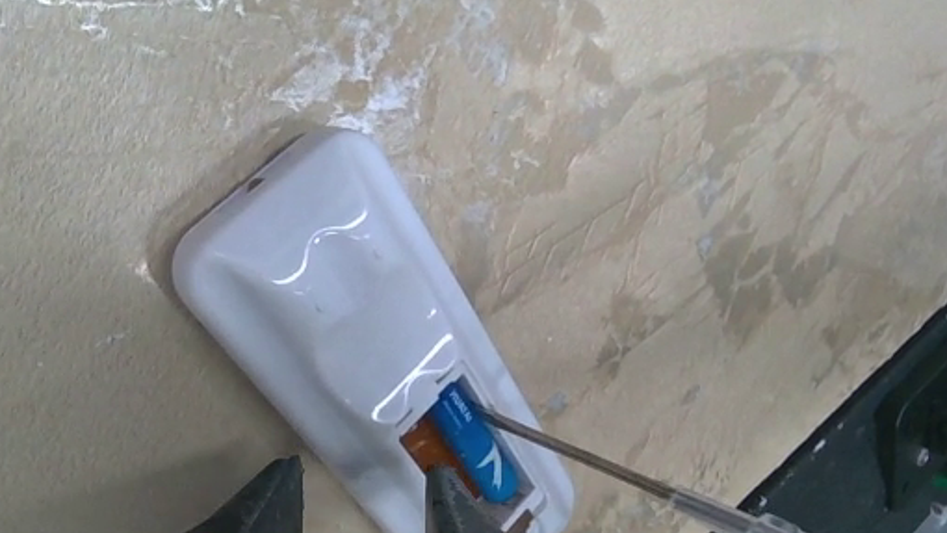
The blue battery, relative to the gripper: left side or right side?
right
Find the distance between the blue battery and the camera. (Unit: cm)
17.0cm
